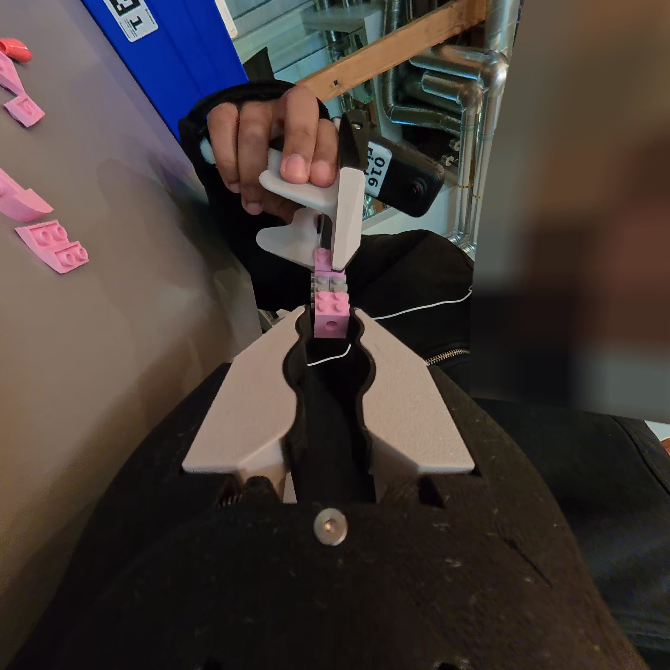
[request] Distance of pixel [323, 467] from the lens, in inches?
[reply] roughly 9.3 in
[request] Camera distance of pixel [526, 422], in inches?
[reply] roughly 9.9 in
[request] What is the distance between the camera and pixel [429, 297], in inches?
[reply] roughly 13.1 in
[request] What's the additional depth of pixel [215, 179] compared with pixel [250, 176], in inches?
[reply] roughly 2.3 in
